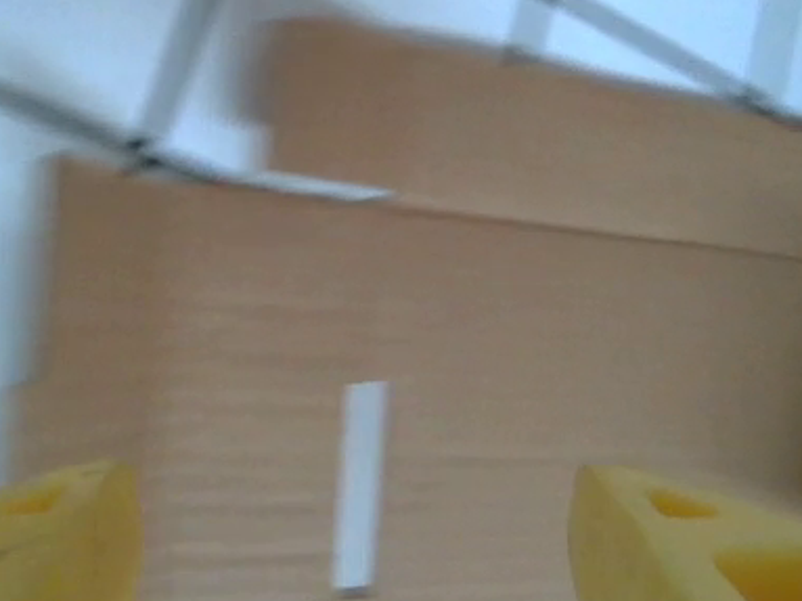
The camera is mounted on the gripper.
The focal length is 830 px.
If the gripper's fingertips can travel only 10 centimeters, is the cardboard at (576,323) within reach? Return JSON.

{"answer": false}

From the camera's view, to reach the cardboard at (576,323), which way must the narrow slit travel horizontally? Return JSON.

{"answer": "right"}

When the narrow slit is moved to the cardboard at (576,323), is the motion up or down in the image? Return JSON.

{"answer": "up"}

